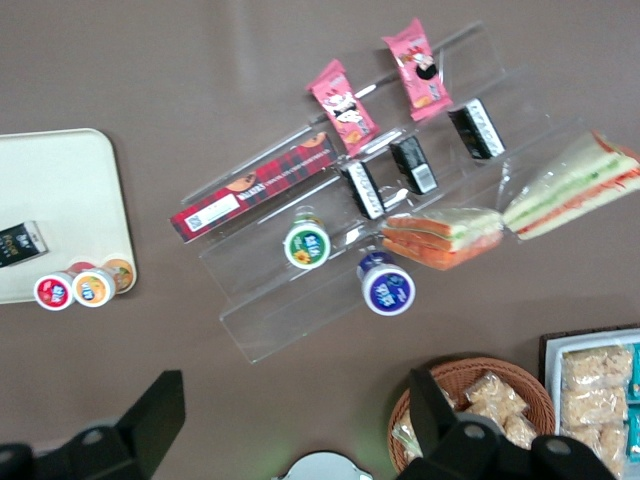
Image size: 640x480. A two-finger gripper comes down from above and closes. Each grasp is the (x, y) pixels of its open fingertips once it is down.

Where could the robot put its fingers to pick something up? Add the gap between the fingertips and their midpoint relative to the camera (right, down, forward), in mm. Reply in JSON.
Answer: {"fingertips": [[392, 174], [428, 156]], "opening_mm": 52, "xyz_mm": [113, -98, 503]}

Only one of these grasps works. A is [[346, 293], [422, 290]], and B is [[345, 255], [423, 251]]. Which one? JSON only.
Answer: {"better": "A", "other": "slips"}

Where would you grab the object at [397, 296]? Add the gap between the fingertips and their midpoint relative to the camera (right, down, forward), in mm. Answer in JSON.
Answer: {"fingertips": [[356, 298], [412, 267]], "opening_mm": 75, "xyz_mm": [69, 49, 444]}

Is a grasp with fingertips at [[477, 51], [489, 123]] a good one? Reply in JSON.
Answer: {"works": false, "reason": "finger_hits_object"}

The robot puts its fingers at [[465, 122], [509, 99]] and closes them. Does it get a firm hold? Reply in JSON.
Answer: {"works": false, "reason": "finger_hits_object"}

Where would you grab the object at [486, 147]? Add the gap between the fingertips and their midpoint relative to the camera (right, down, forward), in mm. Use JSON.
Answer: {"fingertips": [[468, 96], [483, 164]], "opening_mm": 90, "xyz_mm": [196, -142, 497]}

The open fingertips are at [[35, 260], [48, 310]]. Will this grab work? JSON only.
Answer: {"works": false, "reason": "slips"}

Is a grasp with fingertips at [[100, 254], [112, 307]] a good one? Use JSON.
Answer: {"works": true}

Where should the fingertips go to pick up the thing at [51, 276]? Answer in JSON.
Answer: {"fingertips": [[81, 258], [90, 307]]}

